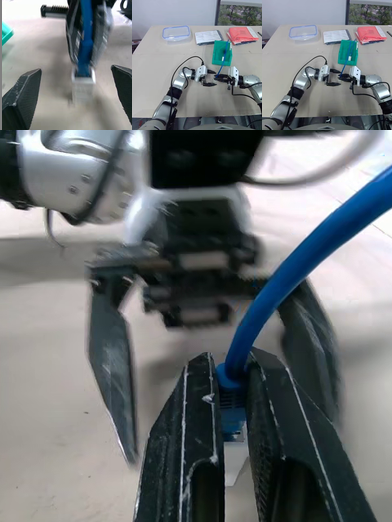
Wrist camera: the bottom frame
Guess how far the point at (328,236) is from the lens. [centimetres] Tell me briefly.
=> About 6.1 cm from the camera.
The point at (286,383) is less than 3 cm from camera, true? (yes/no)
=> No.
Compare the point at (242,177) with the point at (376,291): which one is closer to the camera? Tell me briefly.
=> It looks like the point at (242,177) is nearer.
So how far away from us is the point at (117,315) in this picture? [centimetres] Tell me briefly.
=> Estimated at 13.1 cm.
how far between the point at (117,315) and the point at (148,245)
[centimetres] Tell me briefly.
=> Best guess: 3.3 cm.
